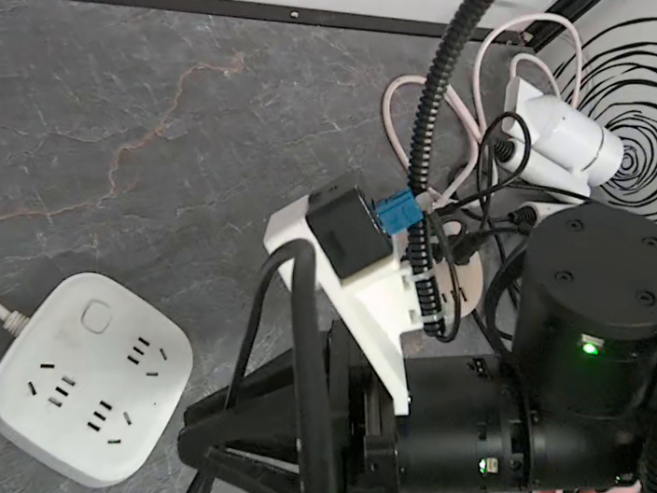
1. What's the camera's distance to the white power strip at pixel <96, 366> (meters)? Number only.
0.369
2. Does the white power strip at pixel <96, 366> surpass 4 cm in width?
yes
